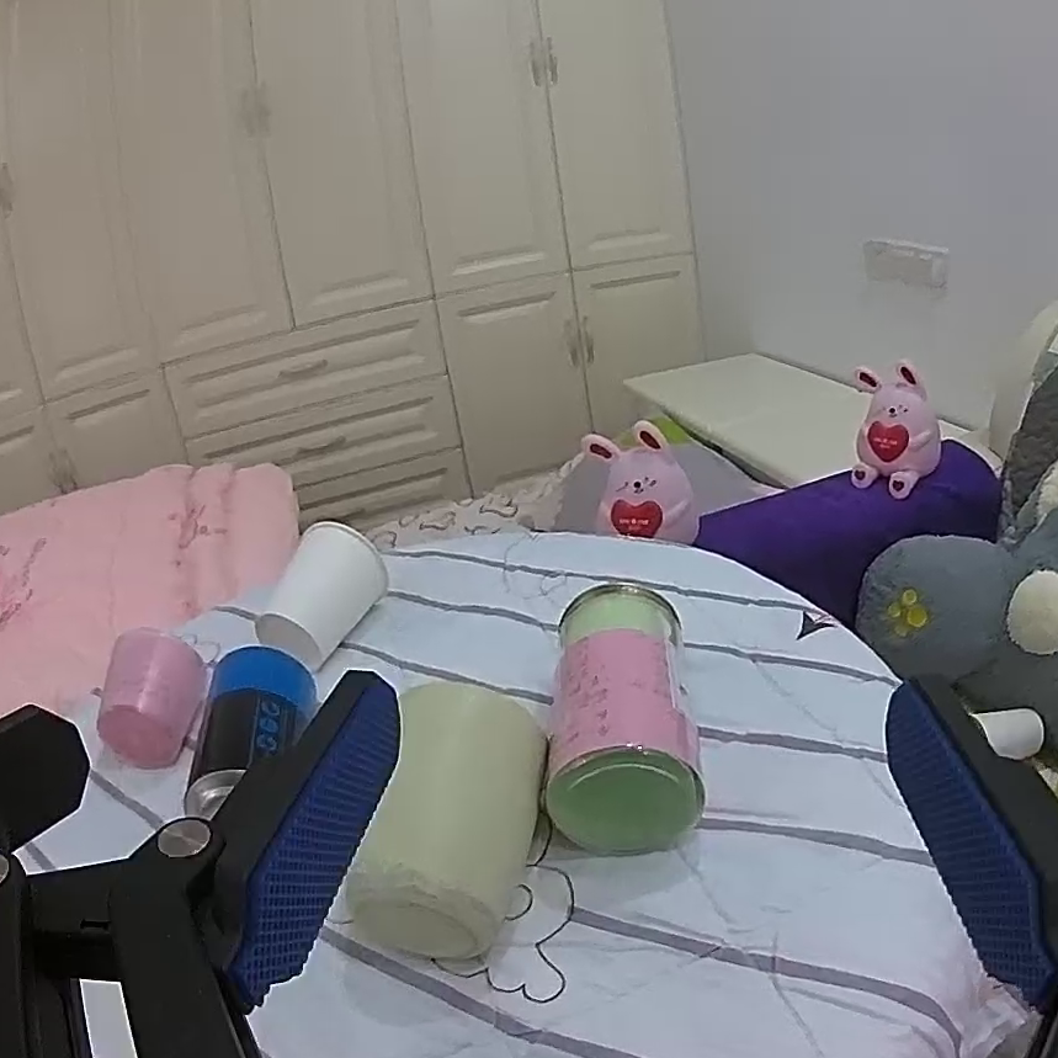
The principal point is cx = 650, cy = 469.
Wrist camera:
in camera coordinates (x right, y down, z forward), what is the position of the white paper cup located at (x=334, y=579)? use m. [-0.203, 0.061, 0.475]
